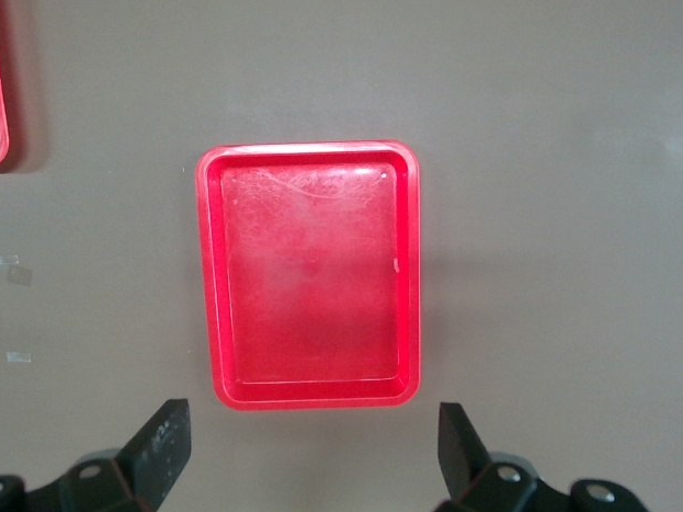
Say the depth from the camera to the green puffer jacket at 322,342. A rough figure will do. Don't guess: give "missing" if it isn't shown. missing
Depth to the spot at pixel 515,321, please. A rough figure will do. I'd estimate 556 mm.
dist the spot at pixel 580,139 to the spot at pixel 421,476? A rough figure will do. It's about 496 mm.
